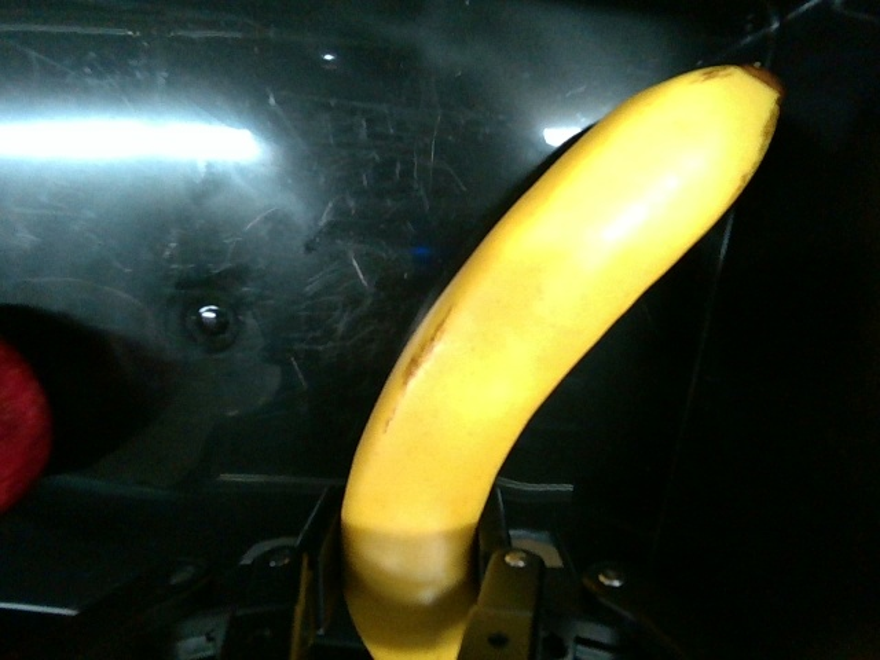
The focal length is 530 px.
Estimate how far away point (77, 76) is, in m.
0.147
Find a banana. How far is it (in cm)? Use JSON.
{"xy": [657, 171], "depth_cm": 11.1}
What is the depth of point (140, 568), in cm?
17.7
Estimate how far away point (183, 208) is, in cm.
15.4
